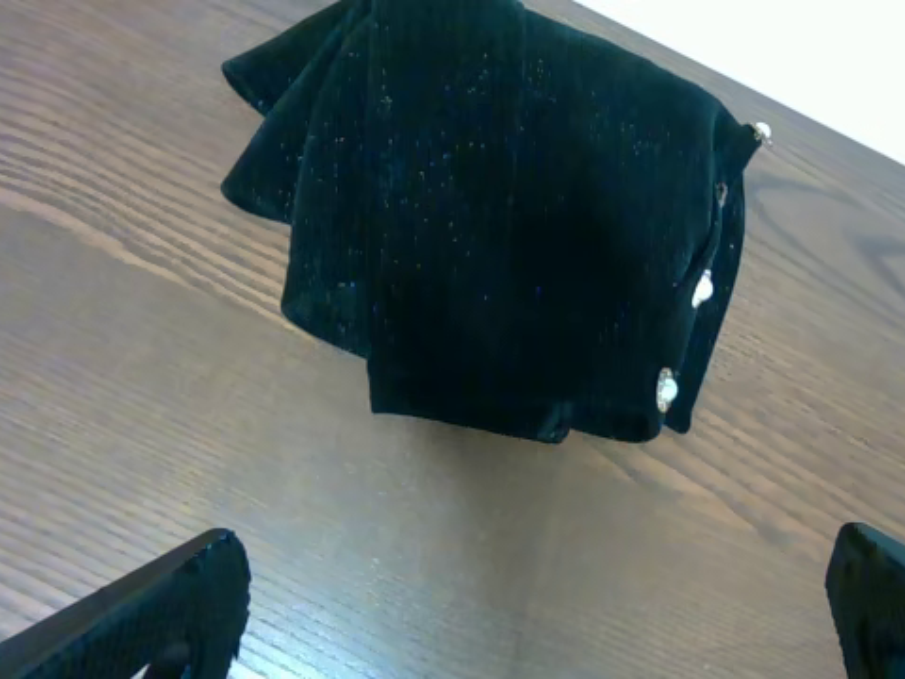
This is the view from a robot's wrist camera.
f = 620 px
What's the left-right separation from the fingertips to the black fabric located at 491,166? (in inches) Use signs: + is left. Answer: 0.8
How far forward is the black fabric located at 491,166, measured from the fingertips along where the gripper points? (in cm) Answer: 30.0
